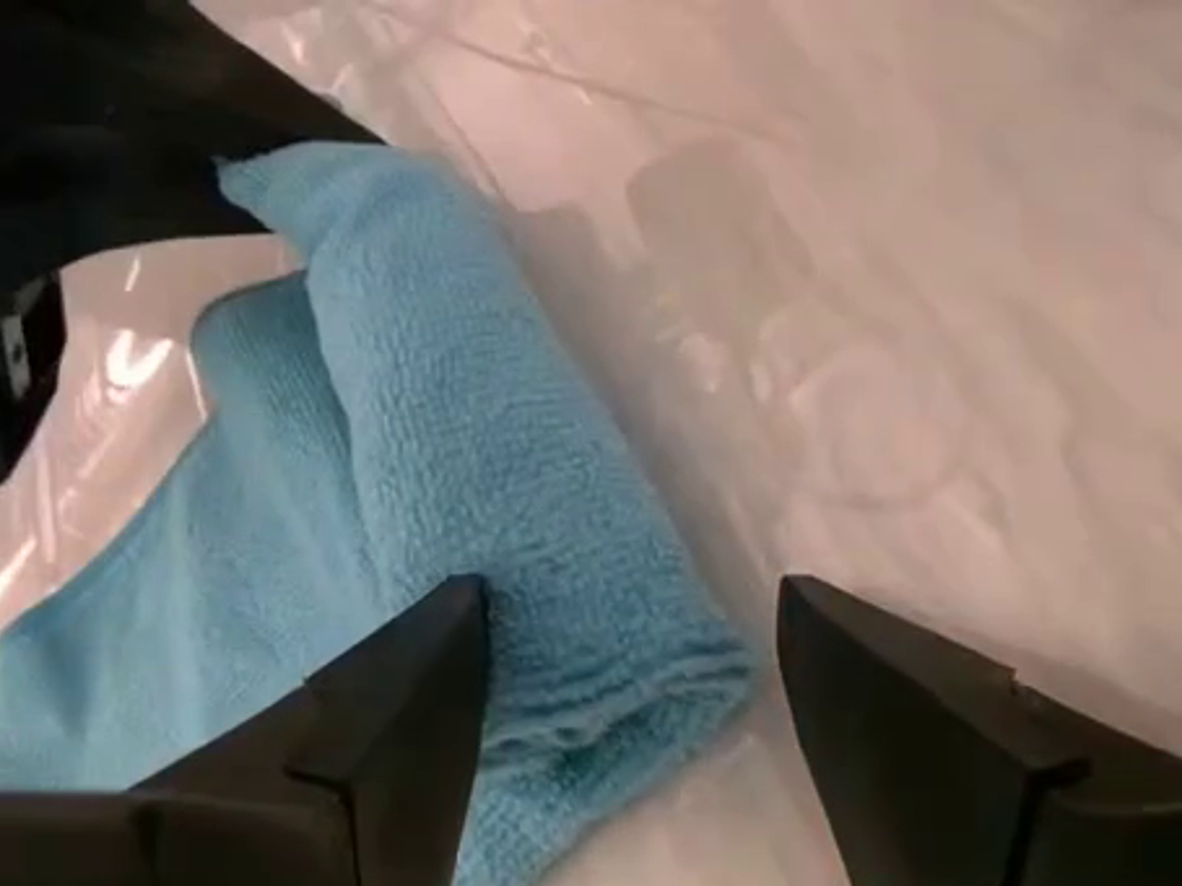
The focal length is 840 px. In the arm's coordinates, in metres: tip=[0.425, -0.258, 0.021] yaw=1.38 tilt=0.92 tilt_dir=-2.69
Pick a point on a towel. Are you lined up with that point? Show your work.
Towel: pixel (409, 455)
Going straight down, the gripper lands at: (695, 633)
Error right in the picture ≈ -0.037 m
Error up in the picture ≈ 0.028 m
Picture right, in the arm's axes = (cos(yaw), sin(yaw)) = (cos(1.38), sin(1.38)) = (0.190, 0.982)
Picture up, in the arm's axes = (-sin(yaw), cos(yaw)) = (-0.982, 0.190)
Move = error right × picture right + error up × picture up = -0.037 × (0.190, 0.982) + 0.028 × (-0.982, 0.190) = (-0.035, -0.031) m
New position = tip + move = (0.425, -0.258) + (-0.035, -0.031) = (0.390, -0.289) m
Distance to move = √((-0.035)² + (-0.031)²) = 0.047 m
Lined up (within 0.02 m)? 0.047 ≥ 0.02, so no
